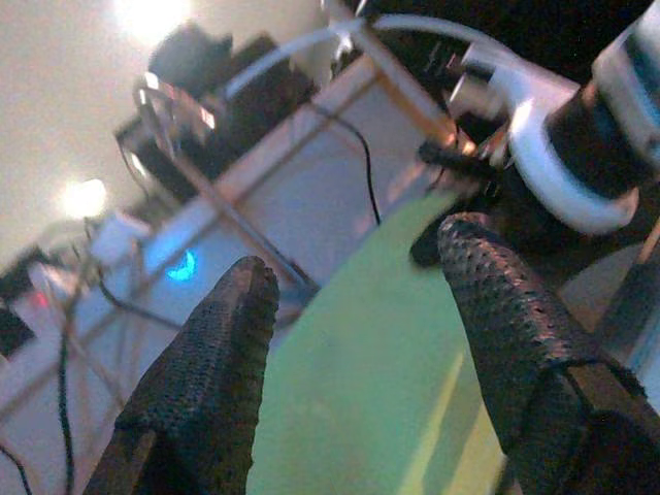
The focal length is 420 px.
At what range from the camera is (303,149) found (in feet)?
2.099

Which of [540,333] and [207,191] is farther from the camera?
[207,191]

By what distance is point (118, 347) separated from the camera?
526 millimetres

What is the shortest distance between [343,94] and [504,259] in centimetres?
64.0

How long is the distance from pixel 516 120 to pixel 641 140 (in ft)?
0.172

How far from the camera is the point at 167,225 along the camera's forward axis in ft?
1.838

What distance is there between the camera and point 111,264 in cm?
52.4

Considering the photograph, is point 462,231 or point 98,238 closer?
point 462,231

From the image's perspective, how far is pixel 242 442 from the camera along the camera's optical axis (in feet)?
0.230

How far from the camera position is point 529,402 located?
65 mm

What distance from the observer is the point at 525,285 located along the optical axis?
71 mm

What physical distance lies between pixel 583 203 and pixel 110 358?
53.9 cm

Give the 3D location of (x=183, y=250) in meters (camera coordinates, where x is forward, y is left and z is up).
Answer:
(0.570, 0.203, -0.001)

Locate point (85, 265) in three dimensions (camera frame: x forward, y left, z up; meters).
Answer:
(0.532, 0.316, -0.020)

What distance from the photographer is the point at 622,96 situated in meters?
0.154

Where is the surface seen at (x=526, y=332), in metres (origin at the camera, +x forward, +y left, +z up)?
(0.065, -0.030, -0.013)

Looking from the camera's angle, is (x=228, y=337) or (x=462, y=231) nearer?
(x=228, y=337)

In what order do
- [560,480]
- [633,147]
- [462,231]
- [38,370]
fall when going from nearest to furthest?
[560,480] < [462,231] < [633,147] < [38,370]

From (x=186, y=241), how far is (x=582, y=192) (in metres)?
0.498

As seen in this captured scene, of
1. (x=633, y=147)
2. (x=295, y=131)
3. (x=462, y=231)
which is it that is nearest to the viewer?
(x=462, y=231)

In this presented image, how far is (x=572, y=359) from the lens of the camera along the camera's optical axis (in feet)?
0.197

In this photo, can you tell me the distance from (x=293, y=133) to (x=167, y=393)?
605 millimetres

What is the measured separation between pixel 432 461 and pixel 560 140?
147 millimetres
